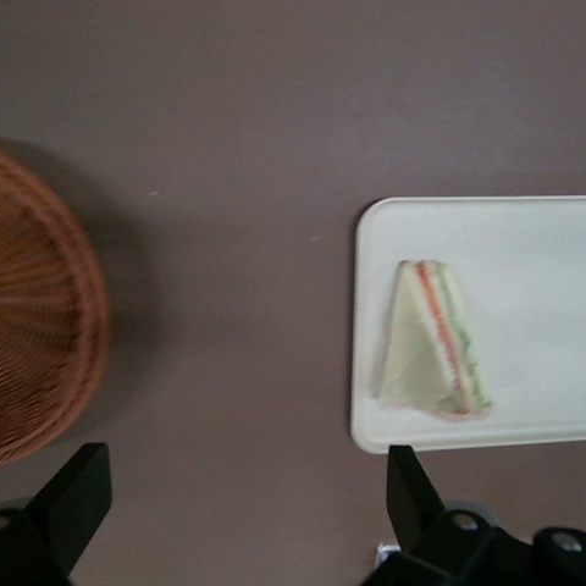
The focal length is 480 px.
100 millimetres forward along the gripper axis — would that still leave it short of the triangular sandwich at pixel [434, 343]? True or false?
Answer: true
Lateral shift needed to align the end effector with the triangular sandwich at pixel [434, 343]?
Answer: 155 millimetres to the right
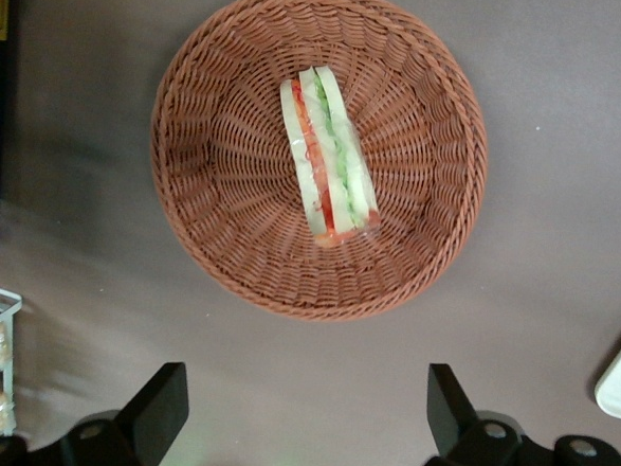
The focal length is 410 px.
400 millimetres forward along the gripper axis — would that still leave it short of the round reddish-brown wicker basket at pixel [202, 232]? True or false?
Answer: false
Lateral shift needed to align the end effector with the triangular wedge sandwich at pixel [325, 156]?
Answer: 1 millimetre to the right
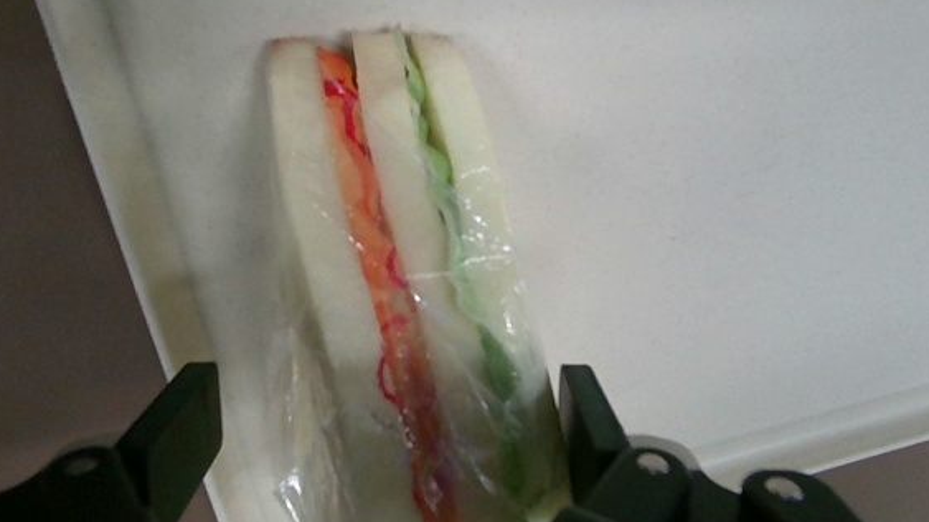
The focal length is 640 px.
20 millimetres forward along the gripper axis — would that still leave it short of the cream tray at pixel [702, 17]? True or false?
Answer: true
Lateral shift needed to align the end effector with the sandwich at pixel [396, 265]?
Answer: 3 millimetres to the right
